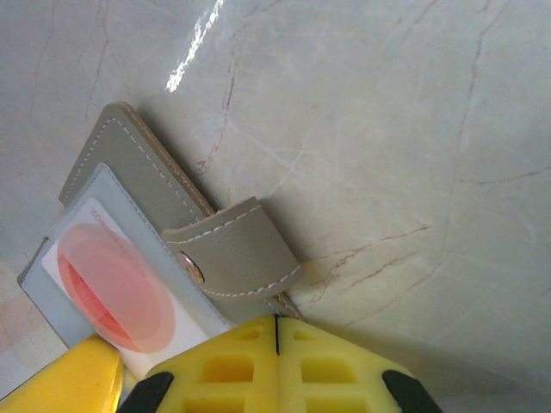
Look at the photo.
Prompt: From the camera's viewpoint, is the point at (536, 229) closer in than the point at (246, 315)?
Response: yes

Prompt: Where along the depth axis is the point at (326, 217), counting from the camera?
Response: approximately 7.4 centimeters

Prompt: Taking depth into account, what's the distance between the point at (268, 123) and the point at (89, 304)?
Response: approximately 10.6 centimeters

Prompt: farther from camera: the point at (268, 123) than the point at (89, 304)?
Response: no

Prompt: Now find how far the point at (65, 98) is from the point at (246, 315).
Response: approximately 8.6 centimeters

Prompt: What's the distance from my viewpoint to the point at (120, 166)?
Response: approximately 9.2 centimeters

